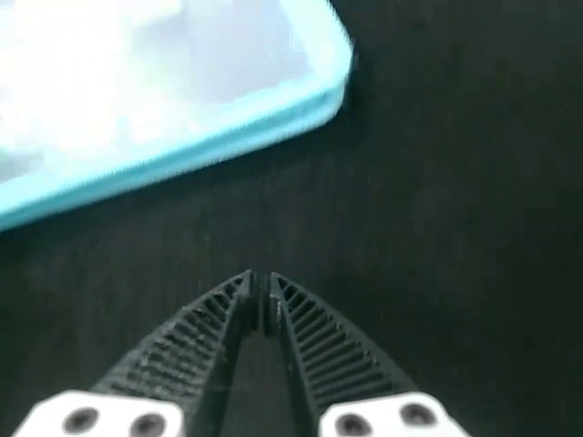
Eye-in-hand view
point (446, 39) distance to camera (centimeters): 21.1
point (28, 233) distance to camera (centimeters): 19.8
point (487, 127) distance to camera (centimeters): 19.4
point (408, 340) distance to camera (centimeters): 16.9
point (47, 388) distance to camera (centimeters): 17.7
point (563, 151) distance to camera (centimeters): 18.8
